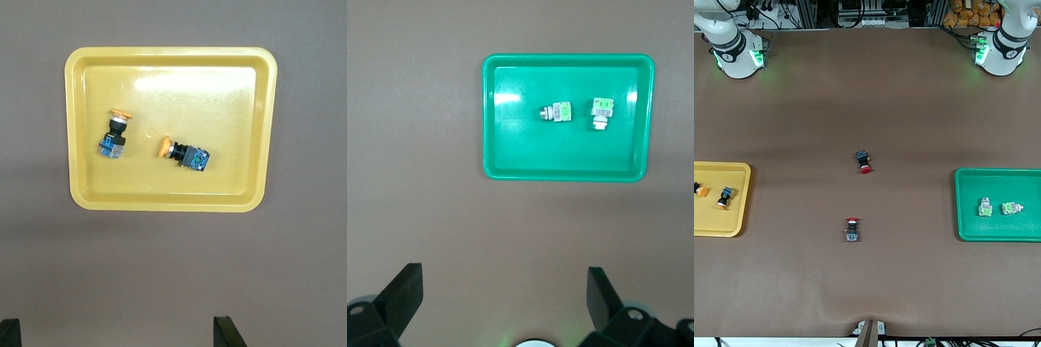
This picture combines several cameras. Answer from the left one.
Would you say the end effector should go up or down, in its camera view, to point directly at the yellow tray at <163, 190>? Up
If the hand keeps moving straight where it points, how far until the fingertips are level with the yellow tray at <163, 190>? 430 mm
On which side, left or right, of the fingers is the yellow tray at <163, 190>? Right
